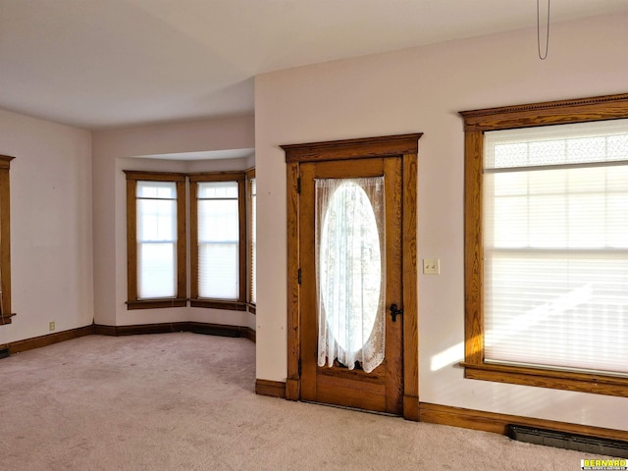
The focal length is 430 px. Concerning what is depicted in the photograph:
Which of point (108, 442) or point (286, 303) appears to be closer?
point (108, 442)

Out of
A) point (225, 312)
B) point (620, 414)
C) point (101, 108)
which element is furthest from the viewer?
point (225, 312)

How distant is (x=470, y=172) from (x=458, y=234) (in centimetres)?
46

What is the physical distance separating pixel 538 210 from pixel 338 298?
1644mm

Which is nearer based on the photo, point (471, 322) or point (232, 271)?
point (471, 322)

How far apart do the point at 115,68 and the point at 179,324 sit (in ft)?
12.6

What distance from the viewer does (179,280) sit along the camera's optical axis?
6.46m

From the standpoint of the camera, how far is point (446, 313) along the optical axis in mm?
3281

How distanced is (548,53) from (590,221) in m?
1.20

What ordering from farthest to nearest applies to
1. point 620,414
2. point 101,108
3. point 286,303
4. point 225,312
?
point 225,312
point 101,108
point 286,303
point 620,414

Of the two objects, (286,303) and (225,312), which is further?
(225,312)

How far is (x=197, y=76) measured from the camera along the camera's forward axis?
3986 mm

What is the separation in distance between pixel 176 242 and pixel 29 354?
89.5 inches

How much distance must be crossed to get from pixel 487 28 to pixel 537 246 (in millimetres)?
1582

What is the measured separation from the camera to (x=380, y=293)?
11.4 feet

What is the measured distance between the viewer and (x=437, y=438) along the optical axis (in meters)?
3.04

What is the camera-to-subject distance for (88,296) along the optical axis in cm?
620

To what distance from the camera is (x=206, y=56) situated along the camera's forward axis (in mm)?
3537

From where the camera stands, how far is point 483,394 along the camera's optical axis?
3166mm

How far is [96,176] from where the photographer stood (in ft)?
20.3

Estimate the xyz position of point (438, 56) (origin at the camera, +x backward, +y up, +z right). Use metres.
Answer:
(-3.29, 1.36, 0.94)

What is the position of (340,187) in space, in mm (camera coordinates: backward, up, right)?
(-3609, 397, 217)

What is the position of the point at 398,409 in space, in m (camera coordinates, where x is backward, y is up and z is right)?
(-3.40, -1.37, 0.67)
